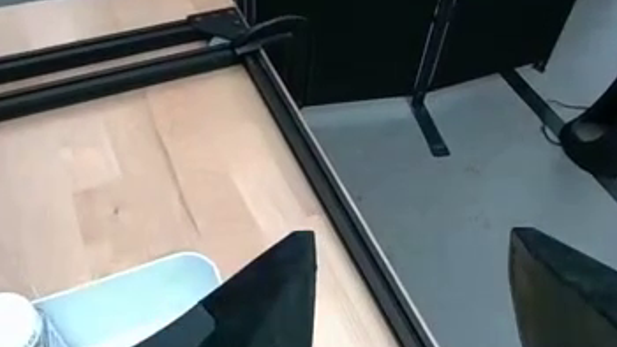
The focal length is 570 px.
From the lens, the surface at (605, 280) is about 0.08 meters away.
The camera is separated from the surface at (23, 314) by 0.36 meters.
The picture puts the surface at (499, 115) at a depth of 1.87 meters.
The surface at (600, 169) lies at roughly 1.73 meters from the camera.
The distance separating the surface at (415, 74) and the surface at (605, 280) is roughly 1.76 meters.
The surface at (415, 74) lies at roughly 1.79 meters from the camera.
The nearer to the camera, of the surface at (305, 185) and the surface at (582, 118), is the surface at (305, 185).
The surface at (499, 115) lies at a distance from the surface at (600, 169) of about 0.36 meters.
